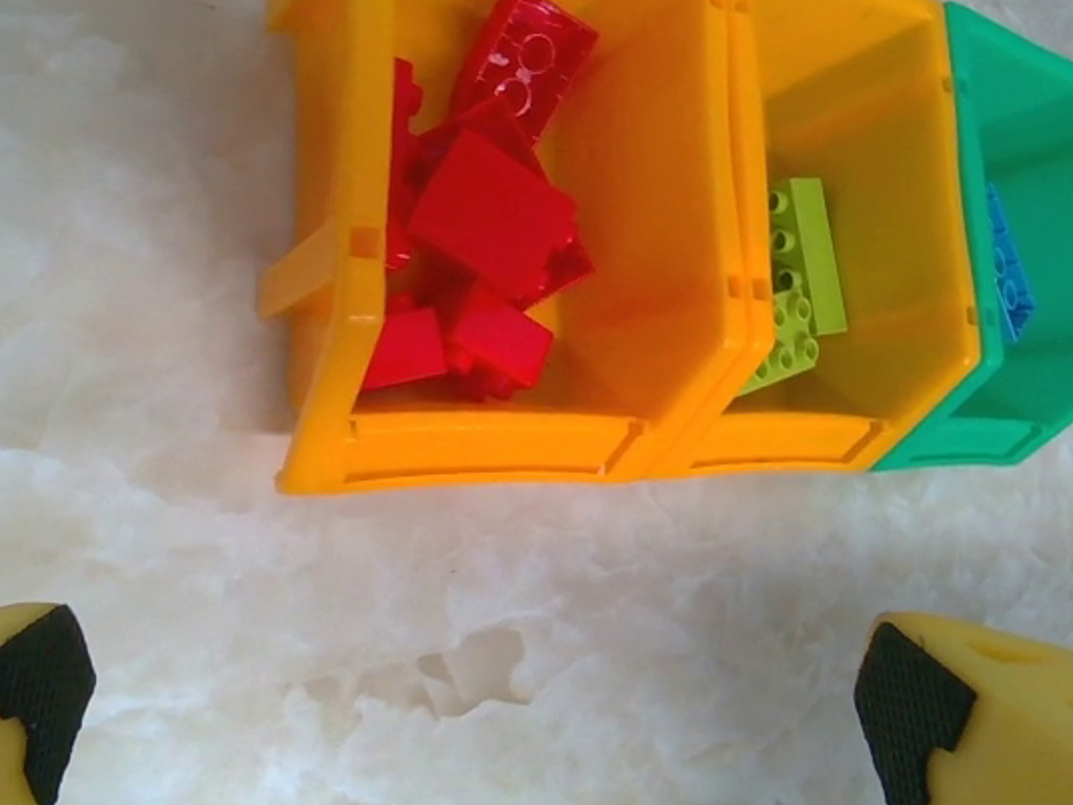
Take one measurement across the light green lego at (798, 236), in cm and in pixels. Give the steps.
Actual size ≈ 6.2 cm
Opposite edges: (789, 180), (816, 334)
Size in pixels = √((816 − 789)² + (334 − 180)²) = 156 px
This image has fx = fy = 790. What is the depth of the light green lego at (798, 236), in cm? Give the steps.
Distance = focal length × actual size / size in pixels = 790 × 6.2 / 156 = 31.4 cm
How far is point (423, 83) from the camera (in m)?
0.269
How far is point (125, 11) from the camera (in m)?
0.226
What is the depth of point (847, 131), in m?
0.321
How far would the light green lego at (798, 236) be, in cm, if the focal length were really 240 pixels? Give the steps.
Distance = focal length × actual size / size in pixels = 240 × 6.2 / 156 = 9.5 cm
